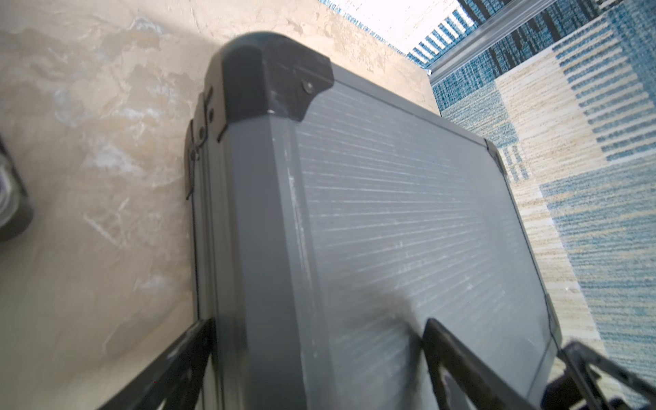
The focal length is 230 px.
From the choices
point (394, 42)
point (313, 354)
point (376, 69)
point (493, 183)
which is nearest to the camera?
point (313, 354)

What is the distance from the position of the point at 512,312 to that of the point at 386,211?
14.4 centimetres

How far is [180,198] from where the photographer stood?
14.5 centimetres

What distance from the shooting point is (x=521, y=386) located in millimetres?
142

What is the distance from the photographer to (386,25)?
1.332ft

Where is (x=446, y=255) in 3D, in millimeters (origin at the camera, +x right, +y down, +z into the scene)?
(73, 30, 130)

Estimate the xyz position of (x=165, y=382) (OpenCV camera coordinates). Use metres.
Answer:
(-0.041, 0.046, 0.061)

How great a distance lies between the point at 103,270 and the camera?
11.6 centimetres

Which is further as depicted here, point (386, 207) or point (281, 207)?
point (386, 207)

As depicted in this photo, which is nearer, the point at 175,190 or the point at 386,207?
the point at 386,207

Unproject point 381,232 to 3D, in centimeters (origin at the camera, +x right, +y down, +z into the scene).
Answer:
(2.8, 1.4, 10.0)

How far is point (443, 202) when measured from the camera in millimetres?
147

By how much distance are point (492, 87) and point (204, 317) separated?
61.3 centimetres

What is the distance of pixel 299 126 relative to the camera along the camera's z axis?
0.284ft

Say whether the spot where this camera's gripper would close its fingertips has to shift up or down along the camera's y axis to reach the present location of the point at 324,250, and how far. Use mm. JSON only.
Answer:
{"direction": "up", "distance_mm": 34}

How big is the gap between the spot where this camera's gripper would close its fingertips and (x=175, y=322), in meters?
0.086

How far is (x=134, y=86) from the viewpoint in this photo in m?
0.148

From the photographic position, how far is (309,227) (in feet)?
0.253

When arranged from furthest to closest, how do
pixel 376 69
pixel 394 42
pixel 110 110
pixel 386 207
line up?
pixel 394 42
pixel 376 69
pixel 110 110
pixel 386 207

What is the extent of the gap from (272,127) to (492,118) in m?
0.560

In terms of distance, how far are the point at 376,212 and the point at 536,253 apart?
1.637 ft

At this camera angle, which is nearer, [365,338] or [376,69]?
[365,338]

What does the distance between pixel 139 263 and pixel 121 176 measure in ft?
0.158

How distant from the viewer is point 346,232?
87 millimetres

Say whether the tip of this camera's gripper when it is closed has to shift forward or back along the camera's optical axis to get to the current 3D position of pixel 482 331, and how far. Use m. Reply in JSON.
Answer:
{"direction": "forward", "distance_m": 0.036}

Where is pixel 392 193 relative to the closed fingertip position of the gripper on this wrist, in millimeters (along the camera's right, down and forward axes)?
(37, -53, 18)

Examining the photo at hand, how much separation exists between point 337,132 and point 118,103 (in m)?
0.139
